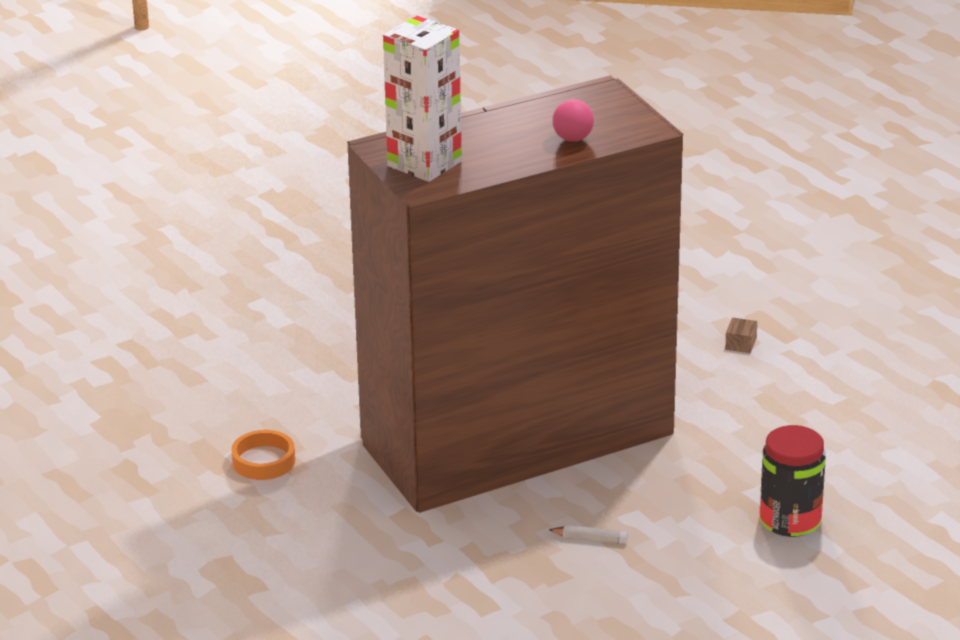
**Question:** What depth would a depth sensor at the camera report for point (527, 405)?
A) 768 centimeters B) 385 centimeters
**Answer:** B

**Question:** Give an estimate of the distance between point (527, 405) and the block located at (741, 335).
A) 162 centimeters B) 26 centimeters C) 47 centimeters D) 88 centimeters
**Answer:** C

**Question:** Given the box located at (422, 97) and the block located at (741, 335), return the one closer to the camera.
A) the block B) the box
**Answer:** B

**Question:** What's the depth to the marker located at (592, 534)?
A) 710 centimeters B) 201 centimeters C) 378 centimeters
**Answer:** C

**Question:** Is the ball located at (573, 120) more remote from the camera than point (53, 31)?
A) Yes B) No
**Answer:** B

